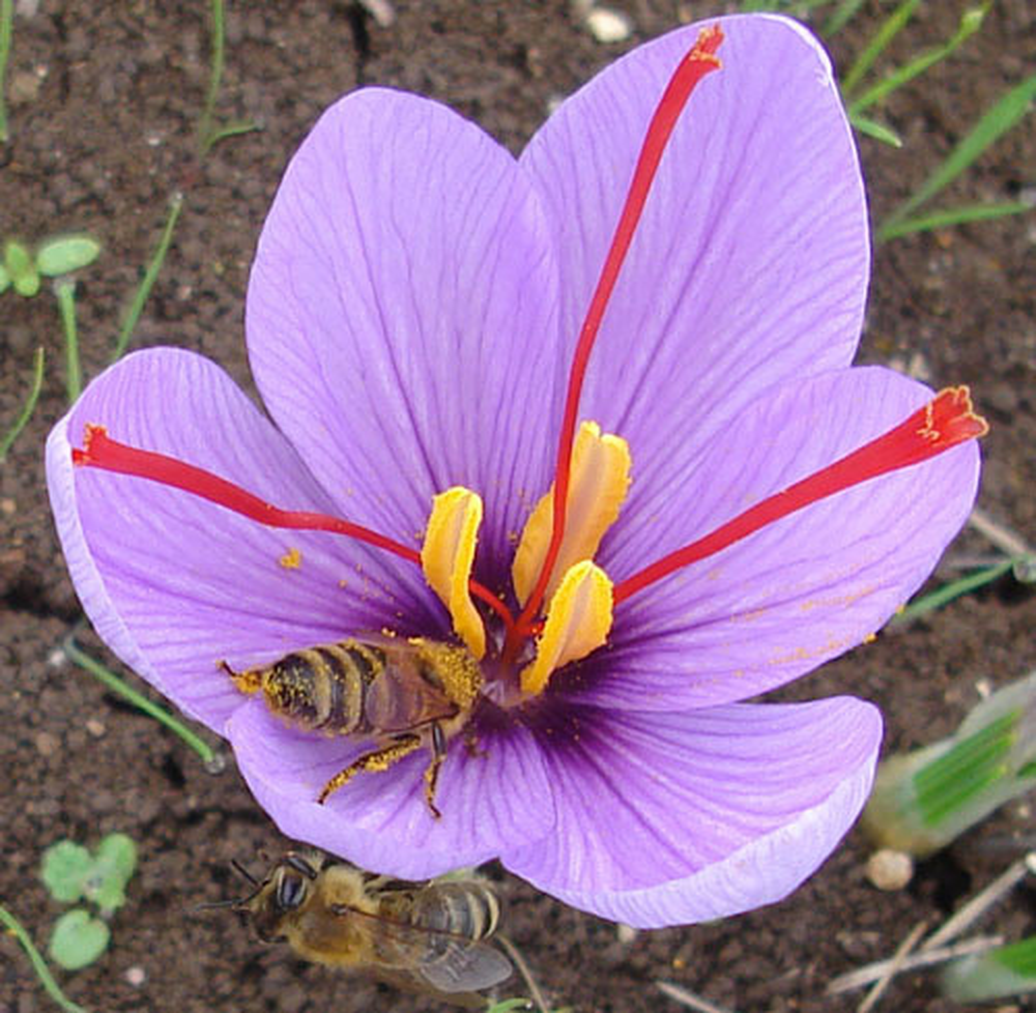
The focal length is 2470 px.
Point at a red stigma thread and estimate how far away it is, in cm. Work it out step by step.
Position in the image: (610, 278)
Edges: (519, 630), (705, 30)
Size in the image = sqrt((705 - 519)^2 + (630 - 30)^2) = 628 px
Real size ≈ 3.1 cm
Depth = focal length * real size / size in the image = 2470 * 3.1 / 628 = 12.2 cm
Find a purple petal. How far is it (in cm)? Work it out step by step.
Position in the image: (409, 317)
Edges: (371, 90), (487, 579)
Size in the image = sqrt((487 - 371)^2 + (579 - 90)^2) = 503 px
Real size ≈ 2.6 cm
Depth = focal length * real size / size in the image = 2470 * 2.6 / 503 = 12.8 cm
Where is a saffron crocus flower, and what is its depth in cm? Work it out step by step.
Position in the image: (545, 481)
Edges: (255, 788), (852, 150)
Size in the image = sqrt((852 - 255)^2 + (788 - 150)^2) = 874 px
Real size ≈ 4.5 cm
Depth = focal length * real size / size in the image = 2470 * 4.5 / 874 = 12.7 cm
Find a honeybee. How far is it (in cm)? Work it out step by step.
Position in the image: (382, 924)
Edges: (231, 902), (506, 958)
Size in the image = sqrt((506 - 231)^2 + (958 - 902)^2) = 281 px
Real size ≈ 1.4 cm
Depth = focal length * real size / size in the image = 2470 * 1.4 / 281 = 12.3 cm
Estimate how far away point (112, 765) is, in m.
0.15
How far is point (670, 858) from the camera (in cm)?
11.9
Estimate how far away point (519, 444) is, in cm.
13.2
